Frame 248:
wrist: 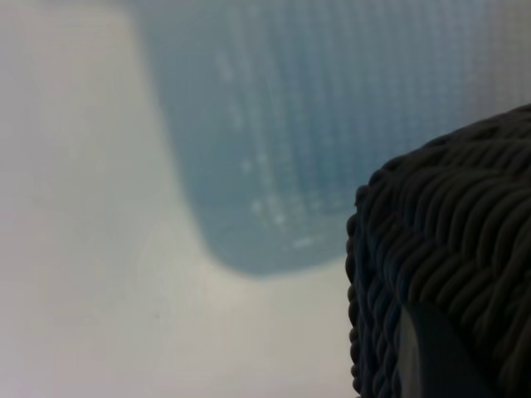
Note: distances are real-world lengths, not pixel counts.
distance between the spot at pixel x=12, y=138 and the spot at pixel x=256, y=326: 176 mm.
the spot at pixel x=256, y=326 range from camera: 277 mm.
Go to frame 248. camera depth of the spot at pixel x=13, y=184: 212 mm.
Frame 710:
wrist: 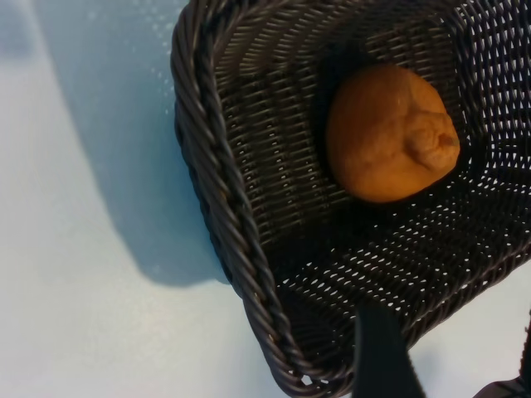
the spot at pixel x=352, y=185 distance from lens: 274 mm.
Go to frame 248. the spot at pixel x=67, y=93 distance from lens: 207 mm.
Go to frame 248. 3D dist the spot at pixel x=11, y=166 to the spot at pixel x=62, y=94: 44 mm.
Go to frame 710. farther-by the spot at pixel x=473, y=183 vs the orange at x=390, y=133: 85 mm.
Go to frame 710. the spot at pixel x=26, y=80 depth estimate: 205 mm.
